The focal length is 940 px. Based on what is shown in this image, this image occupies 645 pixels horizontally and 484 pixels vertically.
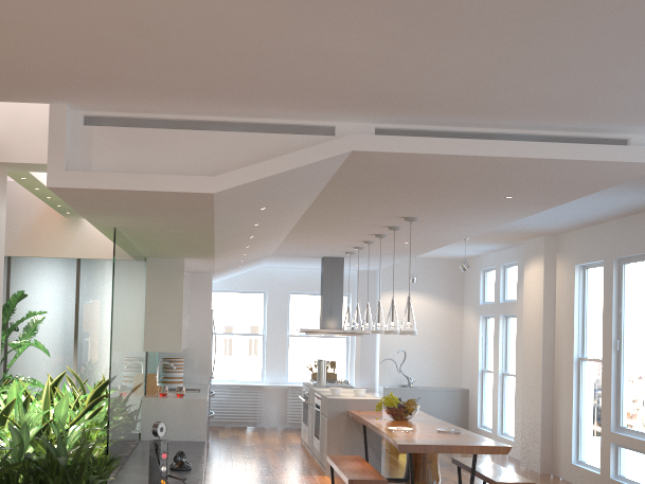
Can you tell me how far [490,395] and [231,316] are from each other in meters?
4.29

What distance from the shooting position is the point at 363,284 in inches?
590

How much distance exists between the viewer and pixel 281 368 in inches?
583

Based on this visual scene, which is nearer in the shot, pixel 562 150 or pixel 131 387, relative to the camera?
pixel 562 150

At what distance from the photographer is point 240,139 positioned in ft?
17.0

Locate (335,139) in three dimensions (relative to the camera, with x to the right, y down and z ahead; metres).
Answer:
(0.07, -0.56, 5.23)

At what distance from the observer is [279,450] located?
39.0 feet

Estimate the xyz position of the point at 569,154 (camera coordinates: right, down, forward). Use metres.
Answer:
(1.35, -0.48, 5.23)

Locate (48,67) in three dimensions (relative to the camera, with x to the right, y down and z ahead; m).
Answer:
(-1.24, -0.79, 4.24)

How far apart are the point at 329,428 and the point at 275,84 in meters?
6.16

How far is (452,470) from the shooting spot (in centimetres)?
1062

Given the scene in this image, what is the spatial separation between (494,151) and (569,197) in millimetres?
1662

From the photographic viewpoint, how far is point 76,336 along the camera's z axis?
10.2 metres

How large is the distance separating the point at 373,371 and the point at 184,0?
12.0 meters

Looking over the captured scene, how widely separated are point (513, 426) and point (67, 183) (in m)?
8.74

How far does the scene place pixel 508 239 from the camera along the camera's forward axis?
450 inches

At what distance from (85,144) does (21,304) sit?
5600 millimetres

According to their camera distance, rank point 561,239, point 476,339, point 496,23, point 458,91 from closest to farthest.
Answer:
point 496,23 < point 458,91 < point 561,239 < point 476,339

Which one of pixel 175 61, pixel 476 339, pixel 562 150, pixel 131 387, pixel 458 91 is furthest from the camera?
pixel 476 339

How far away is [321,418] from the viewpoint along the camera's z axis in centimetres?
1053

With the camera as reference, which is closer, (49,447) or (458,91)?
(458,91)

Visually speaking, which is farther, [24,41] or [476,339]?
[476,339]

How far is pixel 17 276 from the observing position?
1018 centimetres
